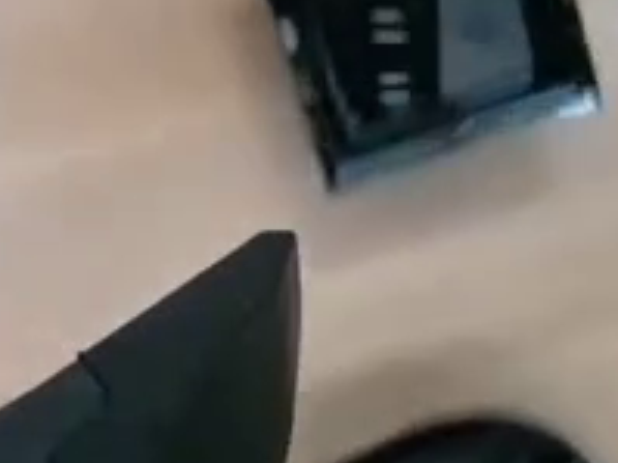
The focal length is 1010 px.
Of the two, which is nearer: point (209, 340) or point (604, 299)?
point (209, 340)

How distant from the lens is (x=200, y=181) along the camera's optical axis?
0.726 feet

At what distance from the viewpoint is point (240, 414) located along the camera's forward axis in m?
0.083

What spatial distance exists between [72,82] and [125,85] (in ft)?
0.035

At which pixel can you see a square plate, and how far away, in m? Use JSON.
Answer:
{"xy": [417, 4], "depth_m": 0.212}

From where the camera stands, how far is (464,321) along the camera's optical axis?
23.7 centimetres

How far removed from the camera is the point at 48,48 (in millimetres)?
210

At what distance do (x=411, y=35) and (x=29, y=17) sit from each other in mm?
79

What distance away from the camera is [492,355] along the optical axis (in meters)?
0.239

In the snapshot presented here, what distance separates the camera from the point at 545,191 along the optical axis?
230 mm

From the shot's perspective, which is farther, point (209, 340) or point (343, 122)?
point (343, 122)

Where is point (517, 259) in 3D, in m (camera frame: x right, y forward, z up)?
(0.049, 0.234, -0.006)

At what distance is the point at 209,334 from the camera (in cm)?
8.1

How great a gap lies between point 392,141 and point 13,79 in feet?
0.261

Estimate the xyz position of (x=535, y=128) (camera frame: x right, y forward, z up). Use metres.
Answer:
(0.052, 0.225, 0.023)

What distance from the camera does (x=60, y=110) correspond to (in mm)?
214

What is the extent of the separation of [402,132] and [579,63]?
4.2 centimetres

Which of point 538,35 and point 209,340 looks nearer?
point 209,340
